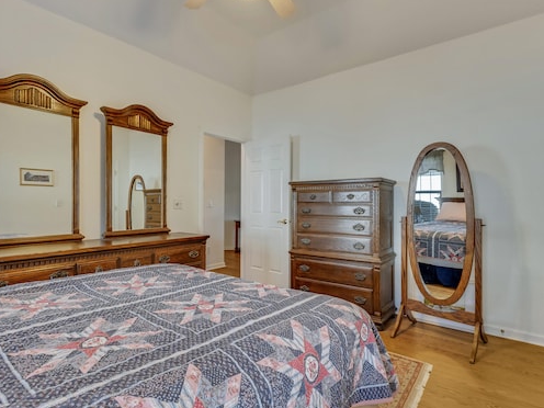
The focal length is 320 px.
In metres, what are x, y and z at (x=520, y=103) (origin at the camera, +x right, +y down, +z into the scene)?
(2.13, -0.86, 2.79)

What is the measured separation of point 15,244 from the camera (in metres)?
2.33

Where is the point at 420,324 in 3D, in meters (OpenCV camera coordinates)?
(1.48, 1.19, 3.17)

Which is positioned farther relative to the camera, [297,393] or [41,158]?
[41,158]

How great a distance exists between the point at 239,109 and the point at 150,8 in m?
1.72

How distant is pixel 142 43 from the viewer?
3142mm

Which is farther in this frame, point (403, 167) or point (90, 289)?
point (403, 167)

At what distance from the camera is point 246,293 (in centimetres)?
141

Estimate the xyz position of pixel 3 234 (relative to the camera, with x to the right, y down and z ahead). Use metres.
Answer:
(-1.97, 0.22, 2.32)

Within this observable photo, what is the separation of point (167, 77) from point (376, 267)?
2.92 metres

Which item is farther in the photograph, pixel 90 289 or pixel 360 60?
pixel 360 60

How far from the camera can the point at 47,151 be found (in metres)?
2.55

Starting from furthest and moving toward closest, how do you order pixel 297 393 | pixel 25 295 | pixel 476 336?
pixel 476 336
pixel 25 295
pixel 297 393

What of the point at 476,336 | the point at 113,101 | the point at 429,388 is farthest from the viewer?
the point at 113,101

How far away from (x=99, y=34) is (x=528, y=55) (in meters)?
3.75

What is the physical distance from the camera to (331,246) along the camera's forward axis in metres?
3.30

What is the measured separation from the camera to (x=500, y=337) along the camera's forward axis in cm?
283

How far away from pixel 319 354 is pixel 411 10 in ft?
10.3

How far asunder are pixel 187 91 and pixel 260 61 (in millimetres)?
1034

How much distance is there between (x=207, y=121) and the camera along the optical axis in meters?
3.92

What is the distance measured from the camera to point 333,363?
3.55 feet

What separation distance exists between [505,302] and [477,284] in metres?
0.49

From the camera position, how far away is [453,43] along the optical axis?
311cm
